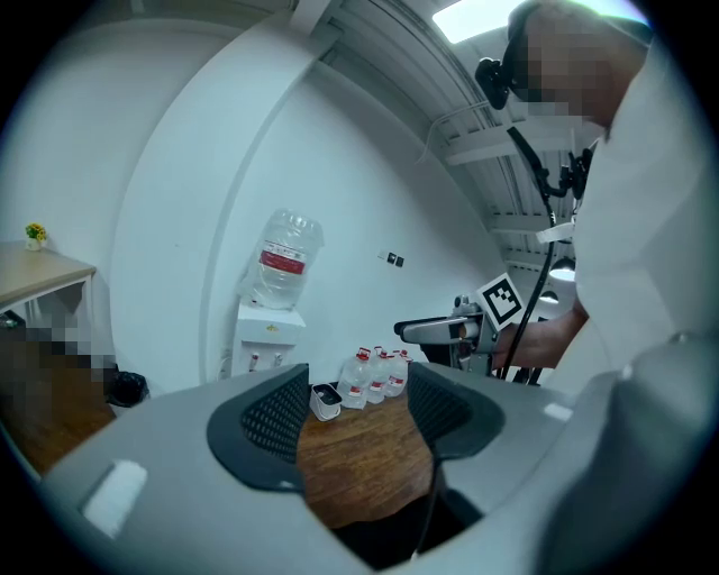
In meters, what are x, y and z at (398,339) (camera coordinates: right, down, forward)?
(0.422, 0.592, 1.791)

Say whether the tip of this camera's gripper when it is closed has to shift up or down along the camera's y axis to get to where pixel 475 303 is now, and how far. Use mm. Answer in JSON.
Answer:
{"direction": "up", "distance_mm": 28}

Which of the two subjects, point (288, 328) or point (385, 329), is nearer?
point (288, 328)

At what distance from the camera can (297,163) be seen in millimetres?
933

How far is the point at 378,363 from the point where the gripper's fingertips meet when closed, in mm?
1503

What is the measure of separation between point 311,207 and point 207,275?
29.83 inches

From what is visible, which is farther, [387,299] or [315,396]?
[387,299]

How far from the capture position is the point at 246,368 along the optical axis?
2.124 feet

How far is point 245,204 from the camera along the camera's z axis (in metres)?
0.833

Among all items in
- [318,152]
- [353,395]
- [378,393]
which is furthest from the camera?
[378,393]

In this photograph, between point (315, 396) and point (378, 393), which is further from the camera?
point (378, 393)

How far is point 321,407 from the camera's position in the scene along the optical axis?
3.497 feet

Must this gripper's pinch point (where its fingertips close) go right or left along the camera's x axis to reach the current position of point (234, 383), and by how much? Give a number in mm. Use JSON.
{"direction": "left", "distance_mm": 60}

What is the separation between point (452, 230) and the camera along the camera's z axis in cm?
203.8

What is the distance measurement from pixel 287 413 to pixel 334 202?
128.2 centimetres

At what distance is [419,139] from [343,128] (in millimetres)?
822

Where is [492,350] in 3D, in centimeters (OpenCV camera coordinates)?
(18.7, 9.2, 19.5)

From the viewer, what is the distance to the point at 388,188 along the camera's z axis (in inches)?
54.13

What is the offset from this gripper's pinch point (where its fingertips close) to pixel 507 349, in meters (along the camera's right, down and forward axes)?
(0.215, 0.044, 0.090)

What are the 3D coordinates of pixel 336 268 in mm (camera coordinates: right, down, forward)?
(-177, -129, 1269)

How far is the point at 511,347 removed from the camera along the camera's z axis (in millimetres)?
199

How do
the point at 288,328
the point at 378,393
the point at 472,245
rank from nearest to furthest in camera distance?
the point at 288,328 → the point at 378,393 → the point at 472,245

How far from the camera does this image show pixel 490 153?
1.169m

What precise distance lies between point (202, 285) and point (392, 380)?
1729 mm

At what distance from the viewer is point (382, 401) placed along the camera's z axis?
4.889 feet

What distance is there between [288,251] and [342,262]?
64.4cm

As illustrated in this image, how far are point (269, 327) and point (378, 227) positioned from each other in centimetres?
114.8
